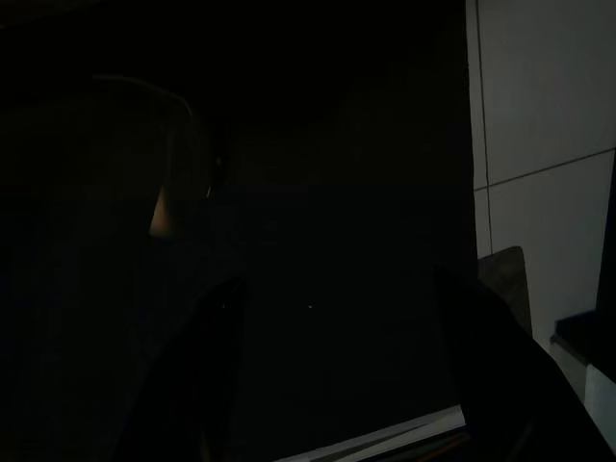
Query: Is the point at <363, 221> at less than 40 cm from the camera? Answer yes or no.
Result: No.
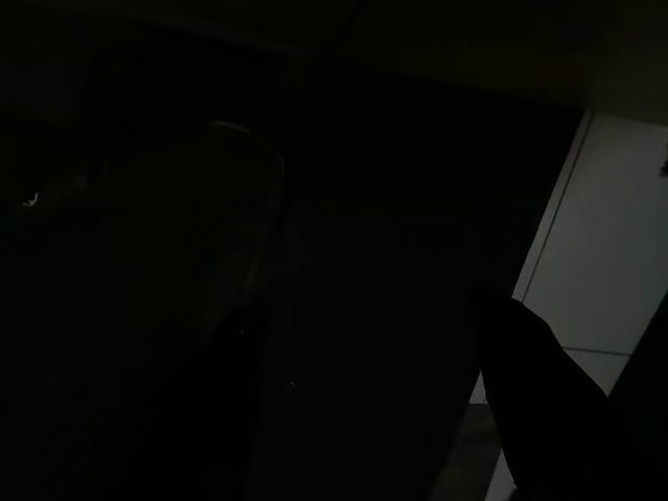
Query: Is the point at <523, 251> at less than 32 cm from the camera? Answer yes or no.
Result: No.
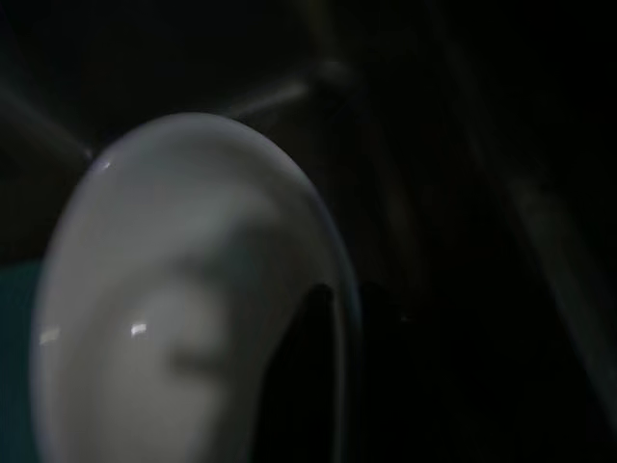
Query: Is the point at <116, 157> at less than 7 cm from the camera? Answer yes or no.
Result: No.
